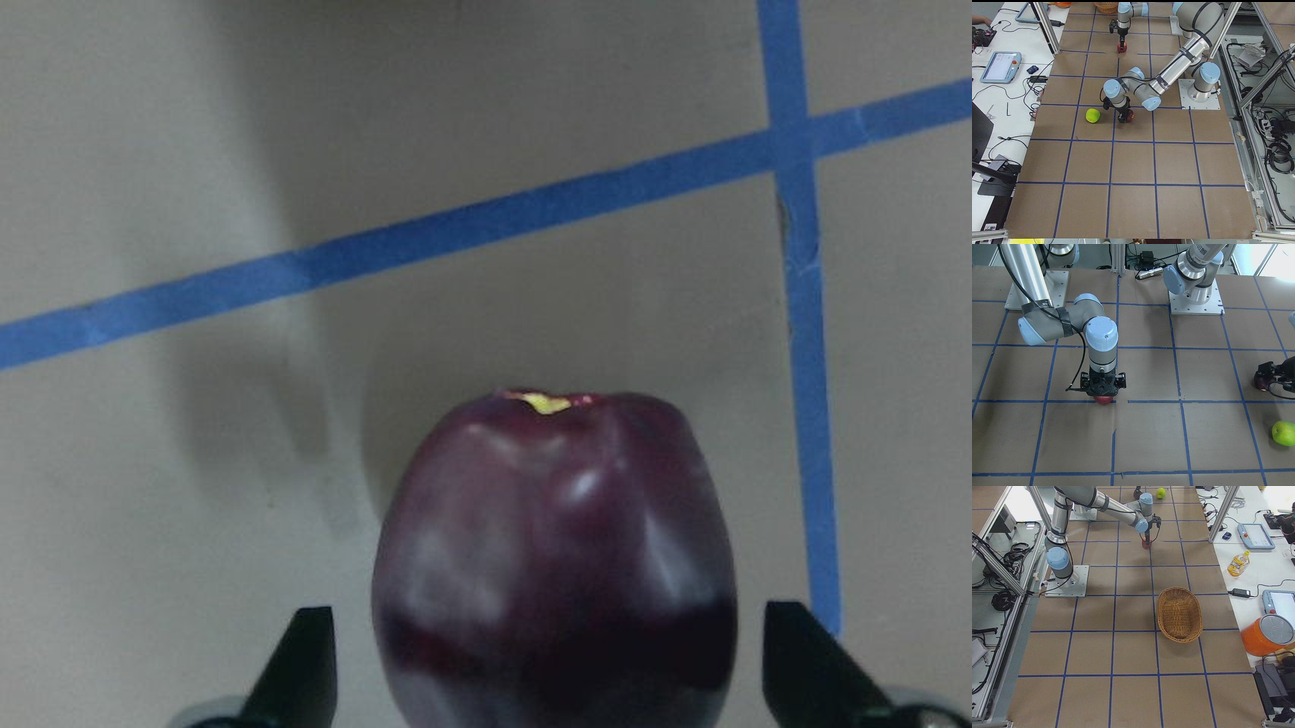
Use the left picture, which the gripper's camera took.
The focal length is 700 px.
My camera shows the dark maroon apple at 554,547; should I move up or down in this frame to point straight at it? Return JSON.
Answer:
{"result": "up"}
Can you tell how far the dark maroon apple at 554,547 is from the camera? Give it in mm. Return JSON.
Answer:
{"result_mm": 139}
